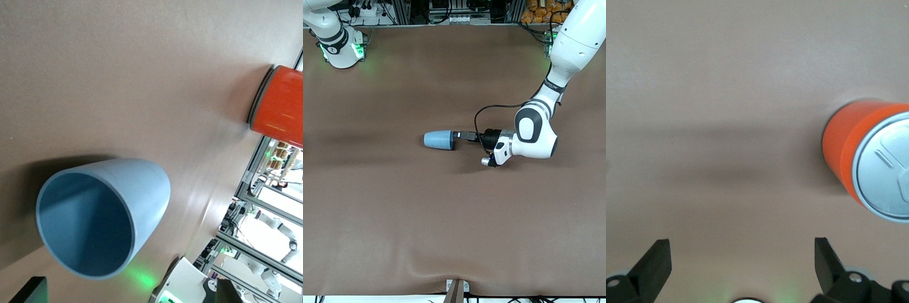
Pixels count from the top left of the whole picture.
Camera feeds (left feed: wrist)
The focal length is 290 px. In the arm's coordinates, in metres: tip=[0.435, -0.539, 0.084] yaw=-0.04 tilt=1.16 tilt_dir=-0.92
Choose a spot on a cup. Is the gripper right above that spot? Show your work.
Cup: at (125, 200)
Spot straight below the gripper: (20, 220)
Error right in the image ≈ 0.041 m
Error up in the image ≈ 0.019 m
Image right, in the arm's axes = (cos(yaw), sin(yaw)) = (cos(-0.04), sin(-0.04)) = (0.999, -0.040)
Image up, in the arm's axes = (-sin(yaw), cos(yaw)) = (0.040, 0.999)
Move = error right * image right + error up * image up = 0.041 * (0.999, -0.040) + 0.019 * (0.040, 0.999) = (0.042, 0.017) m
Target = tip + move = (0.435, -0.539) + (0.042, 0.017) = (0.477, -0.522) m
Length of the move = sqrt(0.042^2 + 0.017^2) = 0.045 m
Lined up (within 0.02 m)? 0.045 >= 0.02, so no
